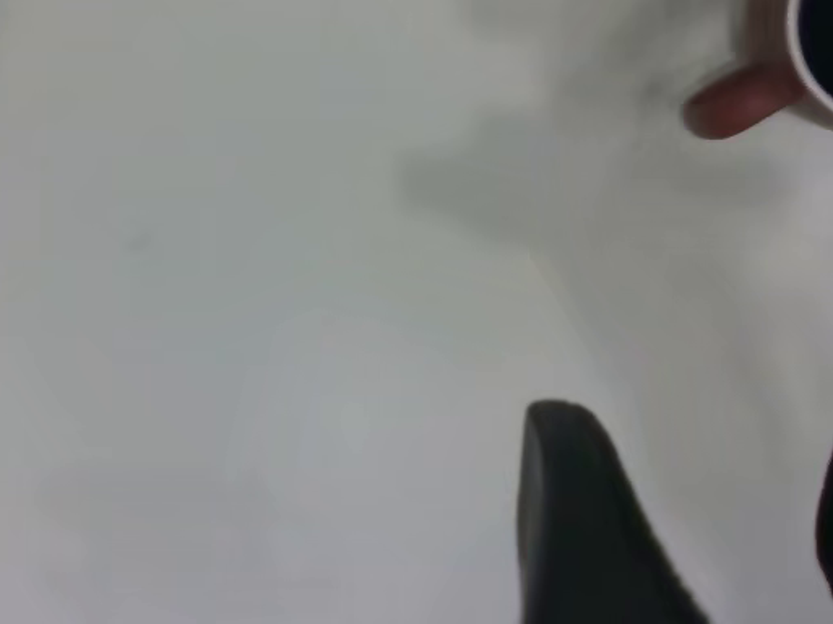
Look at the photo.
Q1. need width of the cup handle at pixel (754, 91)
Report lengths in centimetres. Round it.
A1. approx. 2cm

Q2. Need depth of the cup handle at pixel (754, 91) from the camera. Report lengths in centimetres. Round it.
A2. approx. 38cm

